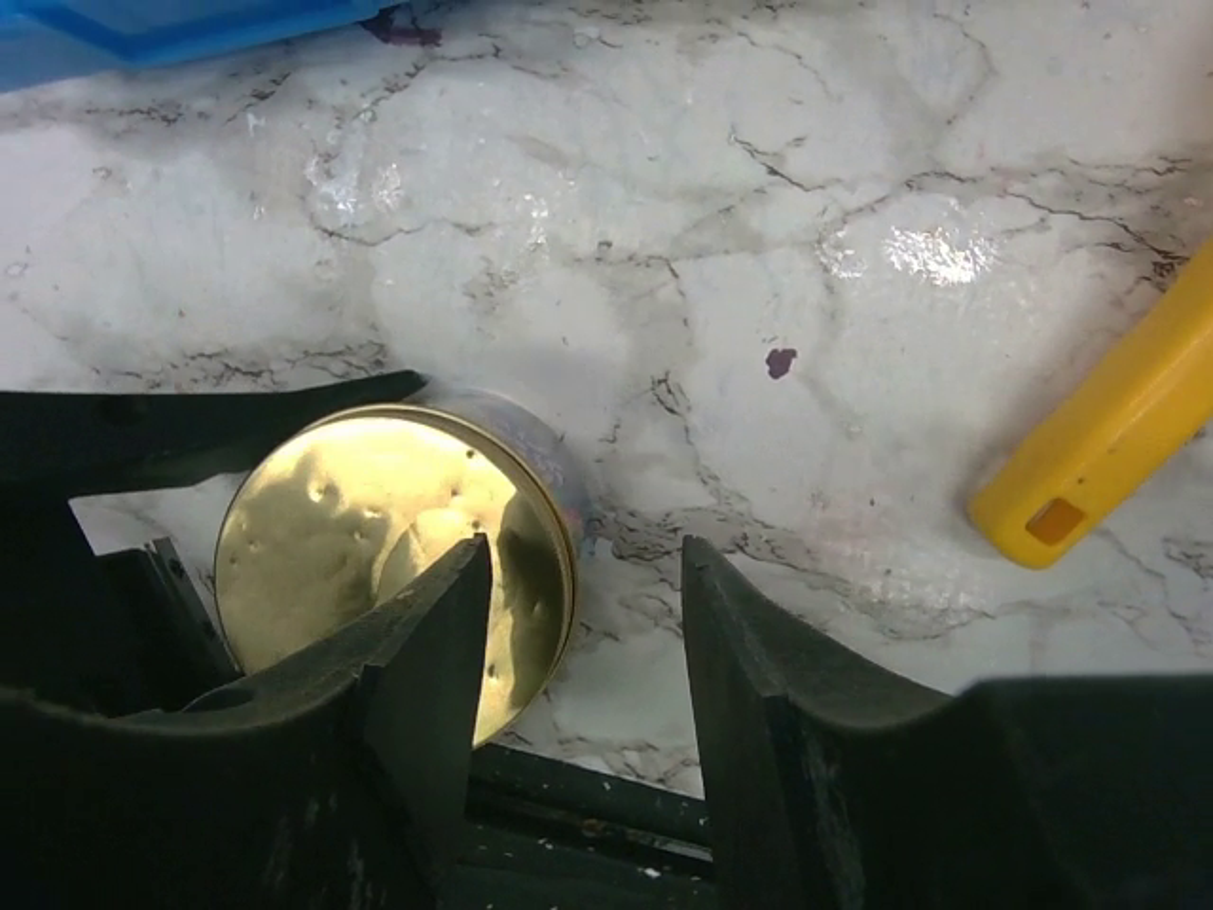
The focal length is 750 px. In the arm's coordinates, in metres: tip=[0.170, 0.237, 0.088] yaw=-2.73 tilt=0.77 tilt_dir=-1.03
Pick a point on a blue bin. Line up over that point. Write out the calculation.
Blue bin: pixel (52, 38)
Where the gripper would land: (626, 497)
Gap right in the image ~ -0.131 m
Gap up in the image ~ 0.118 m
Image right, in the arm's axes = (cos(yaw), sin(yaw)) = (cos(-2.73), sin(-2.73)) = (-0.916, -0.400)
Image up, in the arm's axes = (-sin(yaw), cos(yaw)) = (0.400, -0.916)
Move = gap right * image right + gap up * image up = -0.131 * (-0.916, -0.400) + 0.118 * (0.400, -0.916) = (0.167, -0.056) m
Target = tip + move = (0.170, 0.237) + (0.167, -0.056) = (0.337, 0.181) m
Length of the move = sqrt(0.167**2 + (-0.056)**2) = 0.176 m
Lined up already (within 0.02 m)? 0.176 >= 0.02, so no
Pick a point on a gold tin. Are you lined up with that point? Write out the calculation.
Gold tin: pixel (361, 501)
Where the gripper would land: (626, 497)
Gap right in the image ~ -0.051 m
Gap up in the image ~ 0.009 m
Image right, in the arm's axes = (cos(yaw), sin(yaw)) = (cos(-2.73), sin(-2.73)) = (-0.916, -0.400)
Image up, in the arm's axes = (-sin(yaw), cos(yaw)) = (0.400, -0.916)
Move = gap right * image right + gap up * image up = -0.051 * (-0.916, -0.400) + 0.009 * (0.400, -0.916) = (0.050, 0.012) m
Target = tip + move = (0.170, 0.237) + (0.050, 0.012) = (0.220, 0.249) m
Length of the move = sqrt(0.050**2 + 0.012**2) = 0.051 m
Lined up (within 0.02 m)? 0.051 >= 0.02, so no
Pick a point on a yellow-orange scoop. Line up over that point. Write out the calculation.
Yellow-orange scoop: pixel (1143, 402)
Where the gripper would land: (626, 497)
Gap right in the image ~ 0.127 m
Gap up in the image ~ 0.029 m
Image right, in the arm's axes = (cos(yaw), sin(yaw)) = (cos(-2.73), sin(-2.73)) = (-0.916, -0.400)
Image up, in the arm's axes = (-sin(yaw), cos(yaw)) = (0.400, -0.916)
Move = gap right * image right + gap up * image up = 0.127 * (-0.916, -0.400) + 0.029 * (0.400, -0.916) = (-0.105, -0.077) m
Target = tip + move = (0.170, 0.237) + (-0.105, -0.077) = (0.065, 0.160) m
Length of the move = sqrt((-0.105)**2 + (-0.077)**2) = 0.130 m
Lined up already (within 0.02 m)? 0.130 >= 0.02, so no
